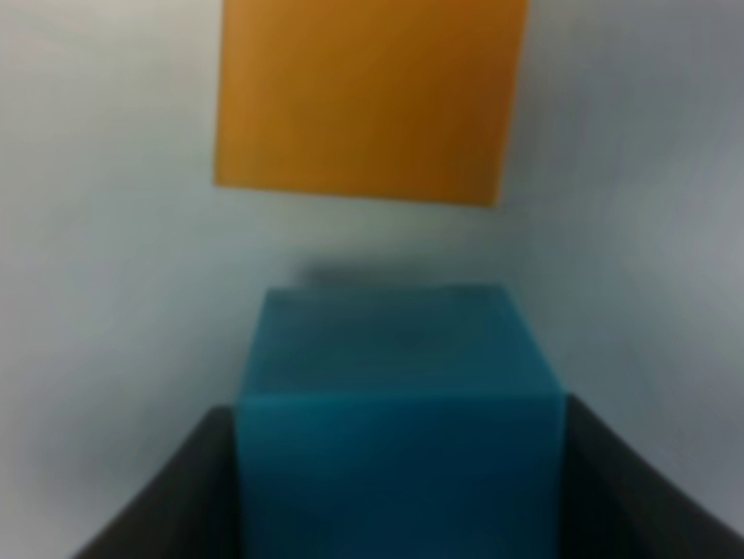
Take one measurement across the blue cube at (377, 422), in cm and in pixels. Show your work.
True size: about 3.9 cm
Edges: (237, 422), (563, 422)
Size in pixels = 563 - 237 = 326 px
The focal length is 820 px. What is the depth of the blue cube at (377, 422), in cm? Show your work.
Depth = focal length * true size / size in pixels = 820 * 3.9 / 326 = 9.8 cm
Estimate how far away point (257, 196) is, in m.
0.150
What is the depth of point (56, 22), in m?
0.139
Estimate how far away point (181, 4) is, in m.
0.140
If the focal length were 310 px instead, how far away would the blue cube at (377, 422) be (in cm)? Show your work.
Depth = focal length * true size / size in pixels = 310 * 3.9 / 326 = 3.7 cm
